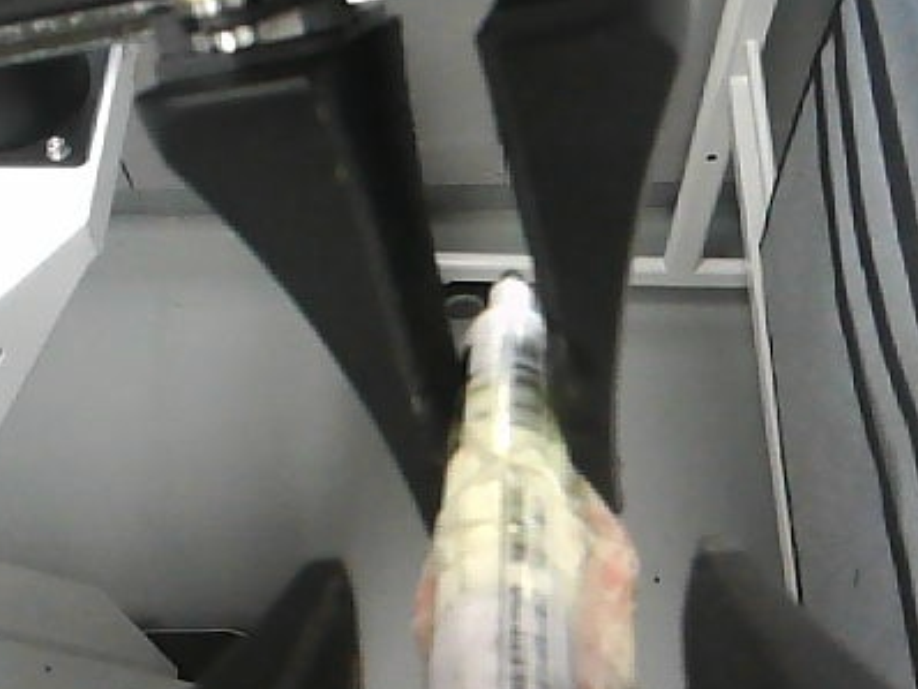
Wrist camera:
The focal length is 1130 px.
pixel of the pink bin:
not in the image
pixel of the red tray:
not visible
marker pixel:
column 517, row 581
